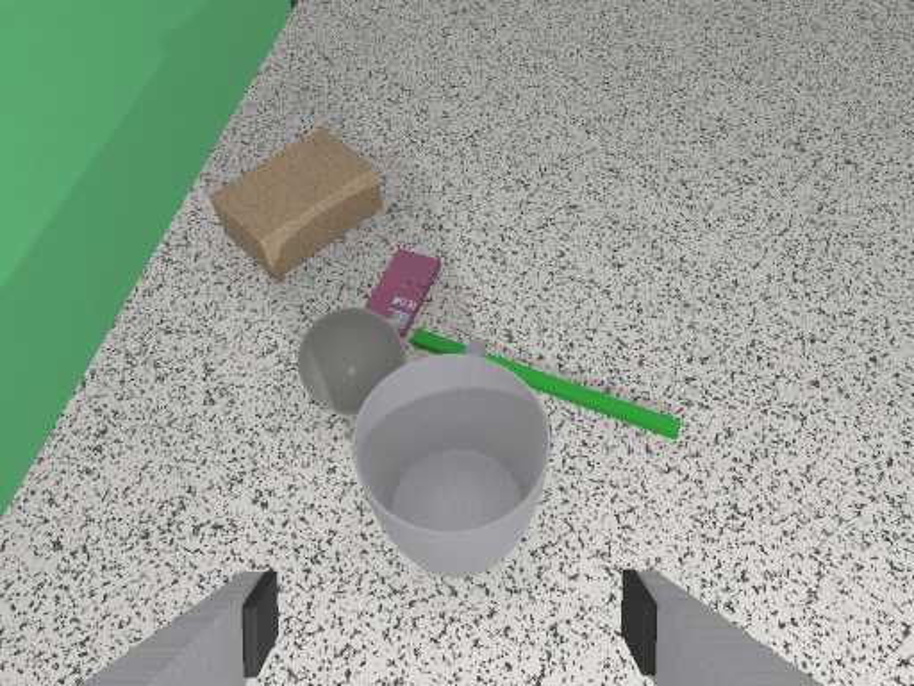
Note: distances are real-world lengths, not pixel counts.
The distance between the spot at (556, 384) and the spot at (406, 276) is 5.3 in.
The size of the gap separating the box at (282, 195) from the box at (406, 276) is 1.9 in.
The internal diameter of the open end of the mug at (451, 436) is 3.5 in.
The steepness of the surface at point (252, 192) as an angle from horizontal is 0°.
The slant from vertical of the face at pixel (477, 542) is 1°.
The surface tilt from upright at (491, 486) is 90°.
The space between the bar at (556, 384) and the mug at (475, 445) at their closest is 1.3 in.
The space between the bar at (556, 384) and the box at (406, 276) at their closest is 0.3 in.
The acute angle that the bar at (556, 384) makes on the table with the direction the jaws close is 24°.
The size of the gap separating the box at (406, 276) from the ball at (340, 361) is 0.7 in.
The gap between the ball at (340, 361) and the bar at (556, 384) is 0.8 in.
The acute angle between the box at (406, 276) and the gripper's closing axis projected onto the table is 68°.
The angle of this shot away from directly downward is 34°.
